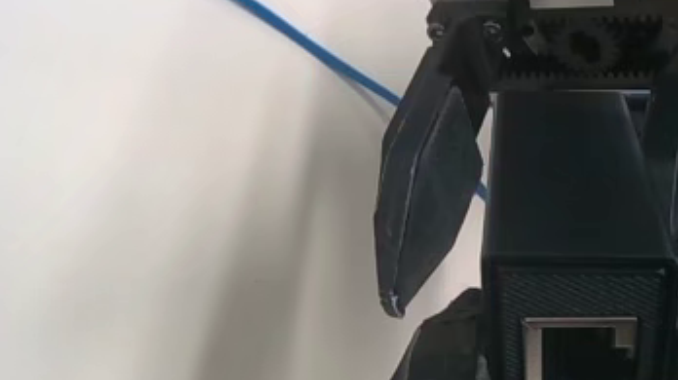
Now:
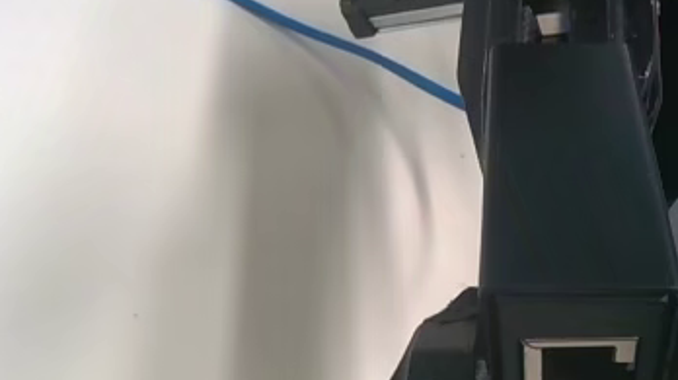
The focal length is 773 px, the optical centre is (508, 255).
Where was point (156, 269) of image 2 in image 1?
[221, 306]
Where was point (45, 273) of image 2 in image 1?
[116, 303]
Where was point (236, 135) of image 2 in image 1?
[302, 180]
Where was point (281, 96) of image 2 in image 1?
[345, 145]
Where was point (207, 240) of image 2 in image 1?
[270, 280]
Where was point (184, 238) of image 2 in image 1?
[248, 277]
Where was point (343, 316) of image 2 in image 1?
hidden
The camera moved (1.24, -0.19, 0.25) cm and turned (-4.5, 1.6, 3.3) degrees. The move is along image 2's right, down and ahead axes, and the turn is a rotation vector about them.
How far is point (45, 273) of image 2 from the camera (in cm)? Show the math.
In image 1: (116, 303)
Lens distortion: too large to triangulate
Depth ≈ 21.6 cm
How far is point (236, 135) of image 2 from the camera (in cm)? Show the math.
In image 1: (302, 180)
Lens distortion: small
Corrected for the turn = (302, 180) rotated by (4.5, -1.6, -3.3) degrees = (271, 130)
Shift in x = 271 − 236 = 35 px
Pixels from centre = 271 − 508 = -237 px
Depth = (focal length × move right − pixels from centre × move ahead) ÷ shift = (773 × 1.24 − (-237) × 0.25) ÷ 35 = (958.52 − (-59.25)) ÷ 35 = 1017.77 ÷ 35 = 29.1 cm
